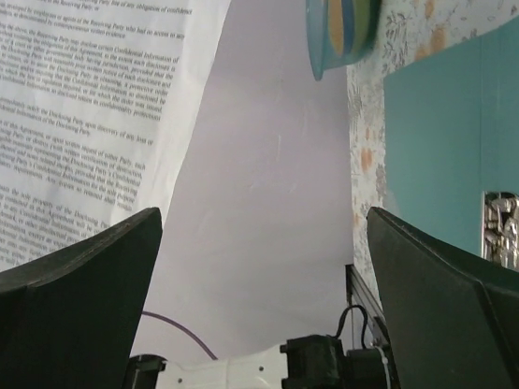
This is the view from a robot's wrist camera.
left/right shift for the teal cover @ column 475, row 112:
Right 153 millimeters
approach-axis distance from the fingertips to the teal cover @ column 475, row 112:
122 millimeters
